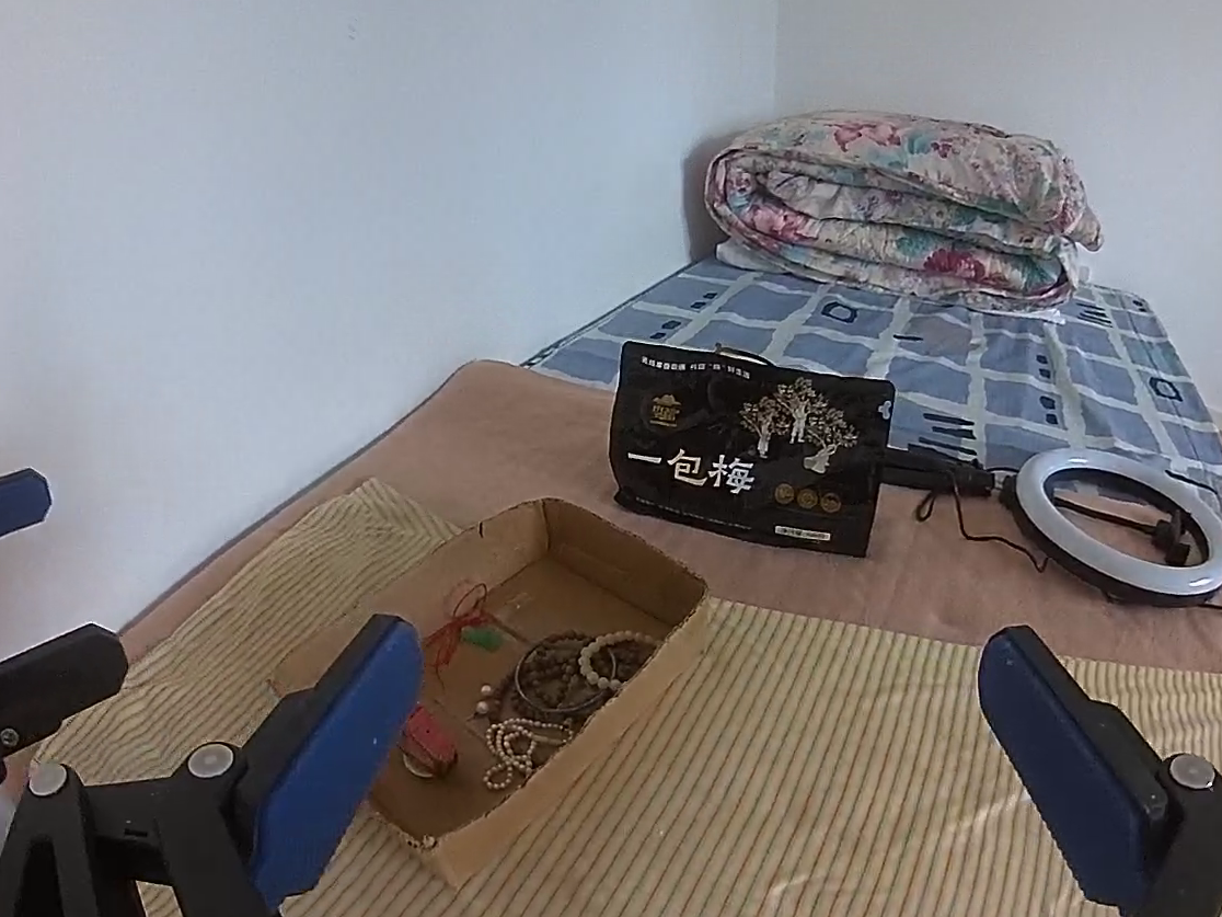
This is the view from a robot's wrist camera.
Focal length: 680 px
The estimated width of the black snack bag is 153 millimetres.
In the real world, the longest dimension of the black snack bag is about 230 millimetres.
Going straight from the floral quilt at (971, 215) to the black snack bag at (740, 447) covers 805 millimetres.
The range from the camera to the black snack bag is 566 millimetres.
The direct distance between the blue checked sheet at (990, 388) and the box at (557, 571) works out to 667 millimetres.
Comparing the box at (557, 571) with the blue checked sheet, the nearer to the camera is the box.
